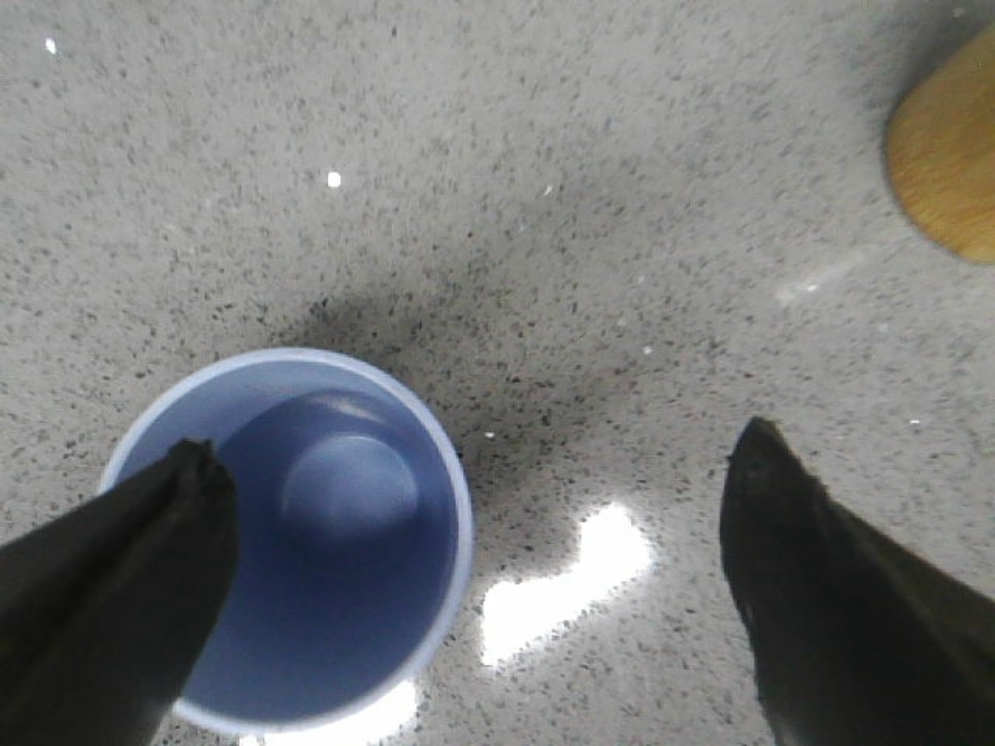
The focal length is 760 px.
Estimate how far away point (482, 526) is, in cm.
26.7
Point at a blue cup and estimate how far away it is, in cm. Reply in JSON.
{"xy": [353, 496], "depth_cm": 26.6}
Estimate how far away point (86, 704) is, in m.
0.071
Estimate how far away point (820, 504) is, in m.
0.085
